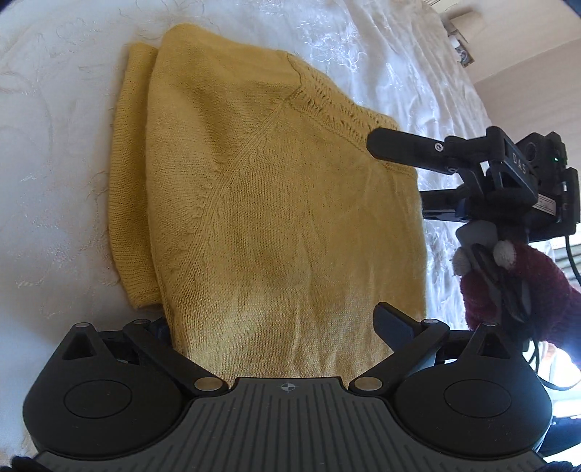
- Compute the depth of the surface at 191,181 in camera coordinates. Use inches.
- Roughly 4.4 in from the viewpoint.
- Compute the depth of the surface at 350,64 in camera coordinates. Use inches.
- Roughly 9.6 in from the viewpoint.
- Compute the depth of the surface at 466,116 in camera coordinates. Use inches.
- Roughly 22.0 in from the viewpoint.
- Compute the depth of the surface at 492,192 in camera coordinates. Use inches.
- Roughly 5.9 in from the viewpoint.
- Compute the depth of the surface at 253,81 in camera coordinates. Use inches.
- Roughly 5.3 in from the viewpoint.
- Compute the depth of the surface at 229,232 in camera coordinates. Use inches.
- Roughly 4.8 in from the viewpoint.
